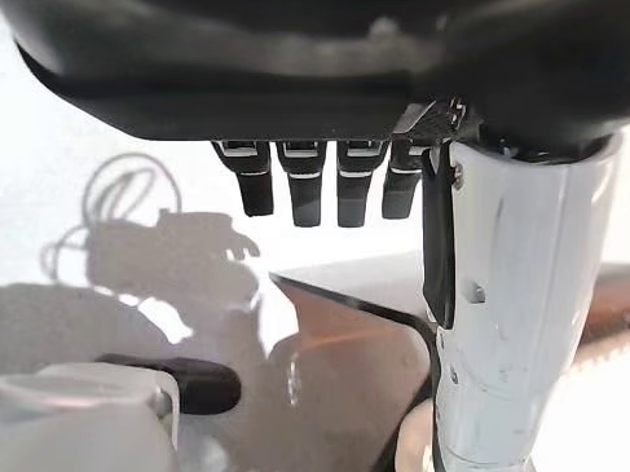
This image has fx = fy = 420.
camera distance: the point at (x=20, y=223) less than the point at (x=335, y=442)?
(A) Yes (B) No
(A) Yes
For this image, is the point at (x=9, y=257) less than 9 in away from the camera?
(A) Yes (B) No
(B) No
What distance is the point at (x=31, y=98) from the camera at?
(A) 8.6 in (B) 18.3 in (C) 4.0 in
(B) 18.3 in
Need to know if the point at (x=255, y=294) is further from the camera than the point at (x=51, y=179).
(A) Yes (B) No
(A) Yes
How far is the point at (x=223, y=294) from where the picture was taken?
(A) 7.9 in (B) 20.6 in (C) 12.8 in (D) 4.9 in
(B) 20.6 in
How far is the point at (x=223, y=294) to the point at (x=20, y=223)?
(A) 17.6 in (B) 71.9 in (C) 35.5 in (D) 8.7 in
(D) 8.7 in
Tell me the distance between the point at (x=51, y=179) and the point at (x=9, y=257).
(A) 0.9 in (B) 3.6 in (C) 1.8 in (D) 0.4 in
(B) 3.6 in
